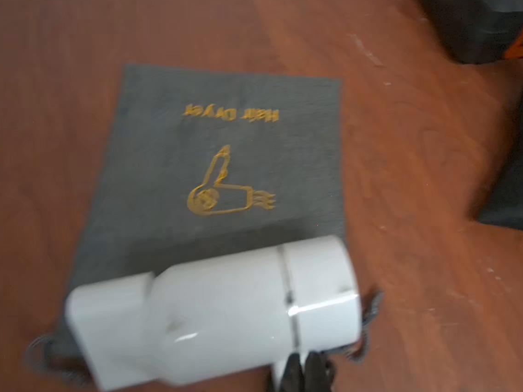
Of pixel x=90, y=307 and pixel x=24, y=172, pixel x=24, y=172 is lower.
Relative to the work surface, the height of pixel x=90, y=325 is 6.1 centimeters.
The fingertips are 14.5 centimeters off the work surface.
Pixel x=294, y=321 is 6.5 centimeters above the work surface.
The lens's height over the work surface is 25.2 centimeters.
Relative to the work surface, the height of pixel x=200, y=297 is 6.8 centimeters.
